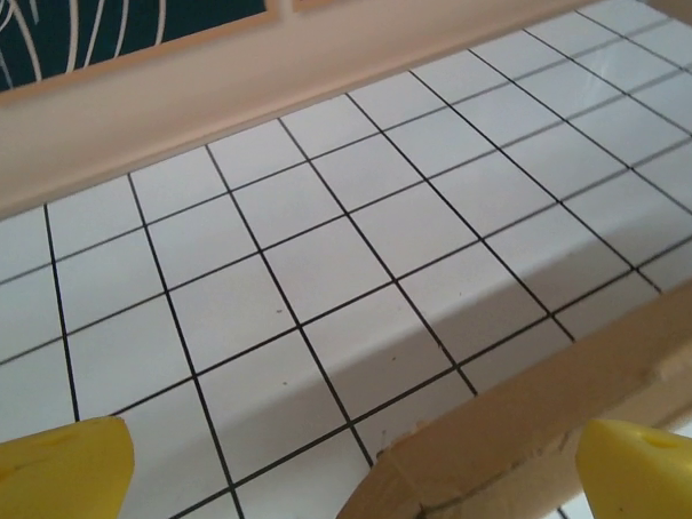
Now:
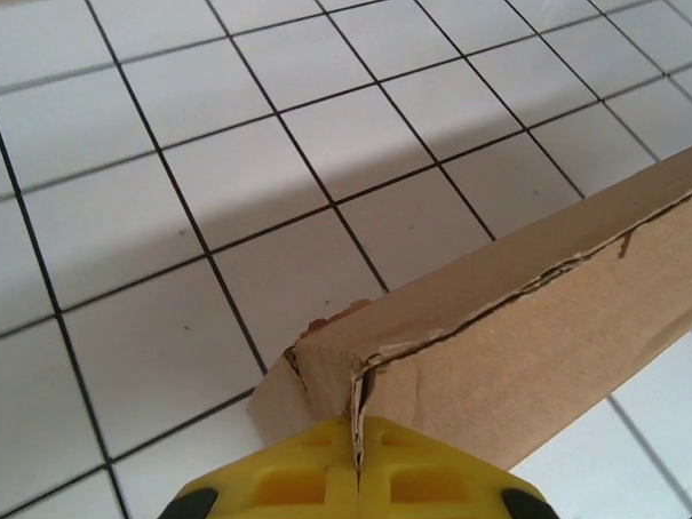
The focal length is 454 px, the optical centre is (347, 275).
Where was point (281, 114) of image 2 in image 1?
[351, 214]
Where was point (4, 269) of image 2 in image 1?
[157, 347]
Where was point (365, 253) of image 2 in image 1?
[424, 318]
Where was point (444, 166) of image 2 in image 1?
[488, 240]
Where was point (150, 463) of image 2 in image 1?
[262, 490]
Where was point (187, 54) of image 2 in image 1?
[278, 178]
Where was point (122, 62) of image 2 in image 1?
[233, 190]
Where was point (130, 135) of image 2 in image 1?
[240, 243]
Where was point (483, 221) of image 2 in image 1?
[526, 283]
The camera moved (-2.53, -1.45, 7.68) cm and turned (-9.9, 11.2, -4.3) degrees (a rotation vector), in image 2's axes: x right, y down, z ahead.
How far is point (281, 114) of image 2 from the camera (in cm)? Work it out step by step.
In image 1: (351, 214)
Lens distortion: small
Without the rotation = (351, 214) rotated by (9.9, -11.2, 4.3) degrees = (267, 126)
Shift in x = 267 - 281 = -14 px
Pixels from centre = 267 - 347 = -80 px
Depth = (focal length · move right - pixels from centre · move ahead) / shift = (454 · (-2.53) - (-80) · 7.68) / (-14) = (-1148.62 - (-614.4)) / (-14) = -534.22 / (-14) = 38.2 cm
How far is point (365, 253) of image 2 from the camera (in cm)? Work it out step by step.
In image 1: (424, 318)
Lens distortion: small
Without the rotation = (424, 318) rotated by (9.9, -11.2, 4.3) degrees = (334, 241)
Shift in x = 334 - 365 = -31 px
Pixels from centre = 334 - 347 = -13 px
Depth = (focal length · move right - pixels from centre · move ahead) / shift = (454 · (-2.53) - (-13) · 7.68) / (-31) = (-1148.62 - (-99.84)) / (-31) = -1048.78 / (-31) = 33.8 cm
